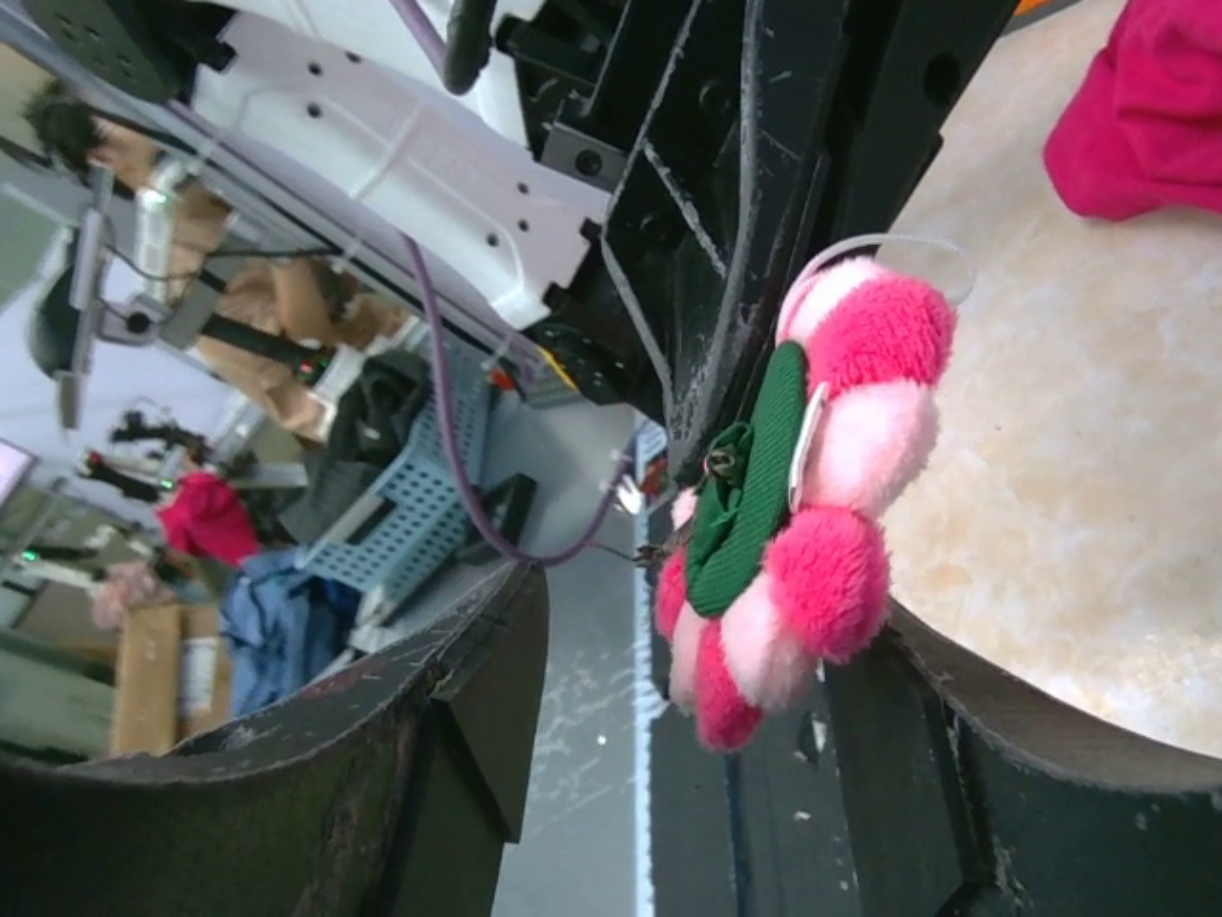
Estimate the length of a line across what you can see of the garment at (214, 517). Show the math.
Physical size ~ 24.2 cm
Endpoints: (171, 544), (241, 502)
Size in the image = sqrt((241 - 171)**2 + (544 - 502)**2) = 82 px
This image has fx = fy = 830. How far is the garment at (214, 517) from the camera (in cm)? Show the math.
Depth = focal length * physical size / size in the image = 830 * 24.2 / 82 = 245.0 cm
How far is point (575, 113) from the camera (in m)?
0.18
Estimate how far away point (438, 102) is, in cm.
42.2
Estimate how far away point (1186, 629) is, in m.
0.27
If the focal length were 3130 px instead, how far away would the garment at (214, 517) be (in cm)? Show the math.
Depth = focal length * physical size / size in the image = 3130 * 24.2 / 82 = 923.7 cm
